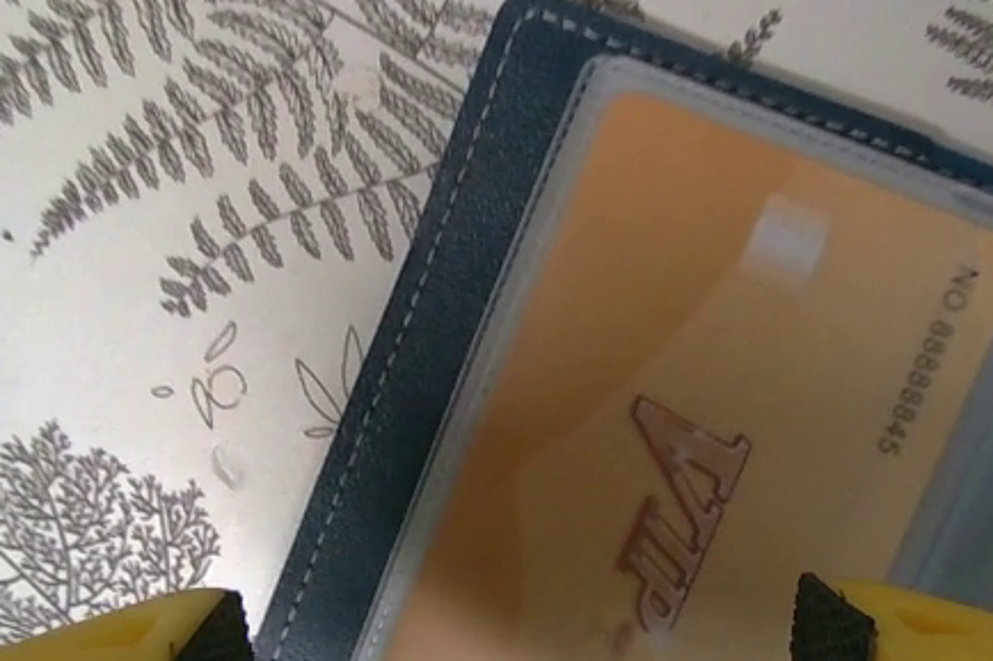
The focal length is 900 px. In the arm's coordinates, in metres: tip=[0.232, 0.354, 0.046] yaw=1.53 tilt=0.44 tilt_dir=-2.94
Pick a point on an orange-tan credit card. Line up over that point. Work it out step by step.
Orange-tan credit card: pixel (692, 447)
Spot straight below the gripper: (541, 558)
Error right in the picture ~ 0.019 m
Error up in the picture ~ 0.015 m
Picture right, in the arm's axes = (cos(yaw), sin(yaw)) = (cos(1.53), sin(1.53)) = (0.041, 0.999)
Picture up, in the arm's axes = (-sin(yaw), cos(yaw)) = (-0.999, 0.041)
Move = error right * picture right + error up * picture up = 0.019 * (0.041, 0.999) + 0.015 * (-0.999, 0.041) = (-0.014, 0.020) m
New position = tip + move = (0.232, 0.354) + (-0.014, 0.020) = (0.218, 0.374) m
Length of the move = sqrt((-0.014)**2 + 0.020**2) = 0.024 m
Lined up already (within 0.02 m)? 0.024 >= 0.02, so no
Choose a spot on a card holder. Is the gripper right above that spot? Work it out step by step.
Card holder: pixel (435, 309)
Spot straight below the gripper: (541, 558)
Error right in the picture ~ -0.013 m
Error up in the picture ~ 0.032 m
Picture right, in the arm's axes = (cos(yaw), sin(yaw)) = (cos(1.53), sin(1.53)) = (0.041, 0.999)
Picture up, in the arm's axes = (-sin(yaw), cos(yaw)) = (-0.999, 0.041)
Move = error right * picture right + error up * picture up = -0.013 * (0.041, 0.999) + 0.032 * (-0.999, 0.041) = (-0.033, -0.012) m
New position = tip + move = (0.232, 0.354) + (-0.033, -0.012) = (0.199, 0.342) m
Length of the move = sqrt((-0.033)**2 + (-0.012)**2) = 0.035 m
Lined up (within 0.02 m)? 0.035 >= 0.02, so no
